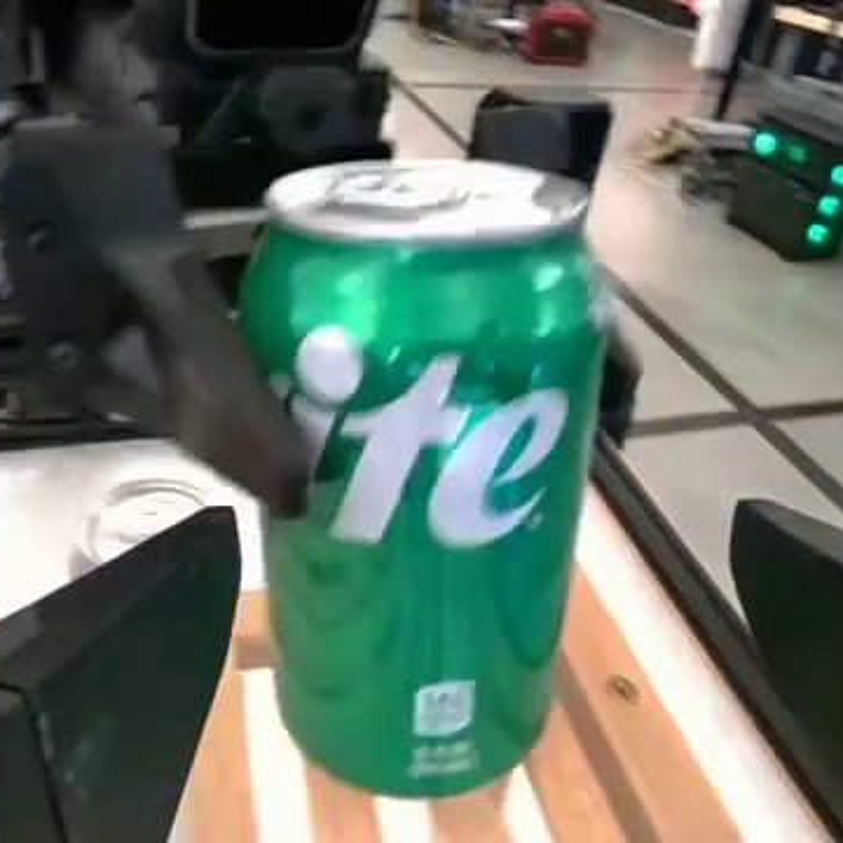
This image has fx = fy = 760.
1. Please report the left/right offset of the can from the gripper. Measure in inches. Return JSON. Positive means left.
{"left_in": 0.3}
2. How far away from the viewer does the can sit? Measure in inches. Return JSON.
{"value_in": 4.6}
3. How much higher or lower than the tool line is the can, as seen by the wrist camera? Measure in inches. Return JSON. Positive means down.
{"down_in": -0.3}
